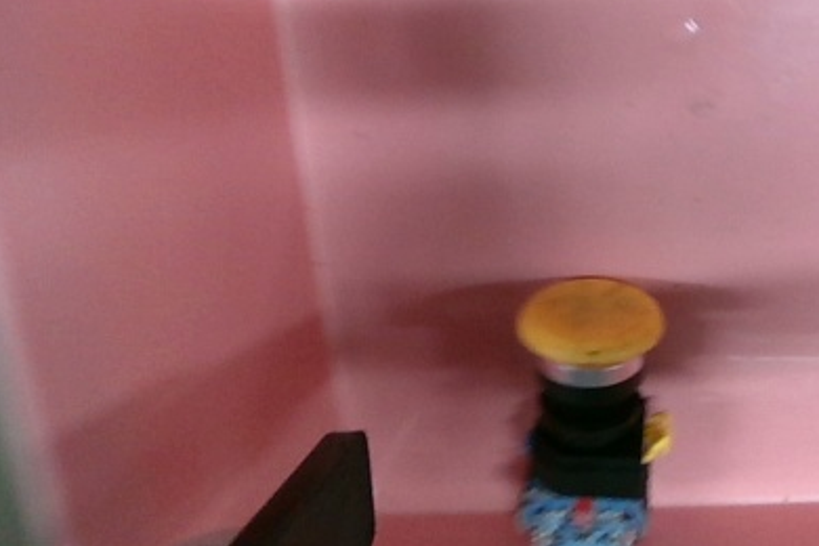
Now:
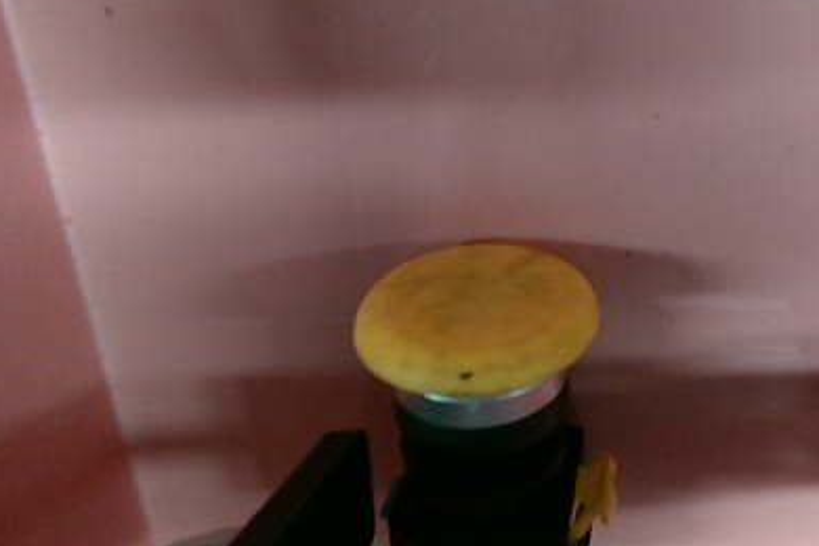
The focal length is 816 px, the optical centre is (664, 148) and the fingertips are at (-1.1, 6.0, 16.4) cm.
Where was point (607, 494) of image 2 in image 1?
[665, 437]
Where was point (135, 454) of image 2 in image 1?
[339, 357]
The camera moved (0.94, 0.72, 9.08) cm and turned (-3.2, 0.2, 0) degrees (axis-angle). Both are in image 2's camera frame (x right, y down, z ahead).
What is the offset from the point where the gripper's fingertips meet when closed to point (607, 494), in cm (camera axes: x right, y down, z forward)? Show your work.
Match in image 1: (665, 437)
Lens distortion: small
With the camera's turn undone = (665, 437) rotated by (3.2, -0.2, 0) degrees = (662, 387)
Parallax in y = 387 - 494 = -107 px
Pixels from centre = 387 - 148 = 239 px
Depth = (focal length × move down - pixels from centre × move ahead) / parallax = (816 × 0.72 - 239 × 9.08) / (-107) = (587.52 - 2170.12) / (-107) = -1582.6 / (-107) = 14.8 cm
Right of the camera = (x - centre x) × depth / focal length = (607 - 664) × 14.8 / 816 = -1.0 cm
Down from the camera = (y - centre y) × depth / focal length = (494 - 148) × 14.8 / 816 = 6.3 cm
Offset = (right, down, depth) - fingertips = (-1.0, 6.3, 14.8) - (-1.1, 6.0, 16.4) = (0.1, 0.3, -1.6) cm
Between the fingers? yes
